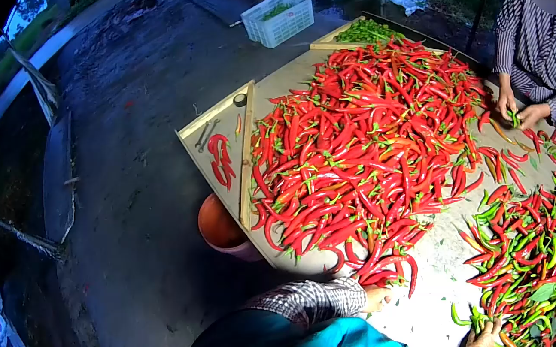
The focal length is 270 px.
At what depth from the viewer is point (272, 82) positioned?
3.587 feet

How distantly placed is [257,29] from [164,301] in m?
2.367

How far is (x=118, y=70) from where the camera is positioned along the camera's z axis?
2.980m

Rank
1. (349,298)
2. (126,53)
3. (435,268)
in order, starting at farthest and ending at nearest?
(126,53), (435,268), (349,298)

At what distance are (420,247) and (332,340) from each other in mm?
500

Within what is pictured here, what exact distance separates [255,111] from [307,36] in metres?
1.809

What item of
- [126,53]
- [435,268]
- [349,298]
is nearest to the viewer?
[349,298]

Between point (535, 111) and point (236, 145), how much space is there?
3.511 ft

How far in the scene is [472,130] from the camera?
0.716 m

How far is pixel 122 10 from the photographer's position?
443.1 cm

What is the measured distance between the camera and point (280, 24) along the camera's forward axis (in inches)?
83.46

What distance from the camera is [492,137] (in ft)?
2.315

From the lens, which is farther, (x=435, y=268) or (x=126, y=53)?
(x=126, y=53)

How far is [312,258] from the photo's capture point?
2.242 feet

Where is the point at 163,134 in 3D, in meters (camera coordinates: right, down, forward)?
(-0.950, -0.303, 2.027)

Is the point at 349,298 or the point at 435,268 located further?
the point at 435,268

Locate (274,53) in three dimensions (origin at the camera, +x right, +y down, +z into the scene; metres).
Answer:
(-0.048, -1.151, 2.360)

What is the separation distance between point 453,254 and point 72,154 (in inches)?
132.20

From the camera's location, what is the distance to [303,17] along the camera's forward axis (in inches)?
87.48

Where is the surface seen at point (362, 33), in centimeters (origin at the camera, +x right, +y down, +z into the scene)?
(41.3, -69.2, 112.9)

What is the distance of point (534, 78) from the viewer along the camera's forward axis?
1.852 feet

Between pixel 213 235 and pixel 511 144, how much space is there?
1.344m
